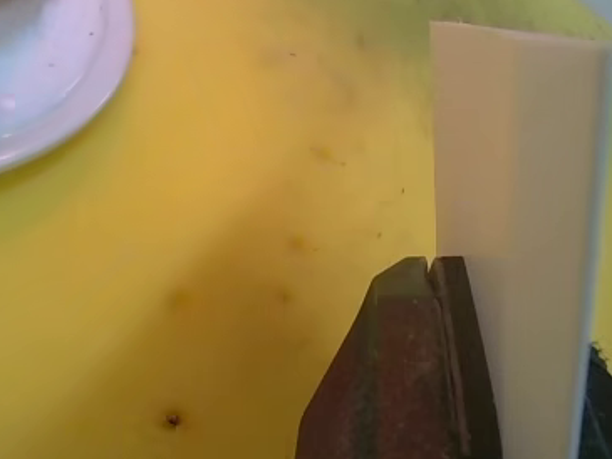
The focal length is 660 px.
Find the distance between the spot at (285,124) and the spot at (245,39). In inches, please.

Roughly 1.3 in.

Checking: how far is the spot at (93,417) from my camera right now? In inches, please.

Approximately 4.4 in.

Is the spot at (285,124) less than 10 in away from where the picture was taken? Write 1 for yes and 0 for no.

1

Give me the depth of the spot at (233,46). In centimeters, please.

It's about 19.0 cm away.

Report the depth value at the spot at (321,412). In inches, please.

Looks like 2.6 in.

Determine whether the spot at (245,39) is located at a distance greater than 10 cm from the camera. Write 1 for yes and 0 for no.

1

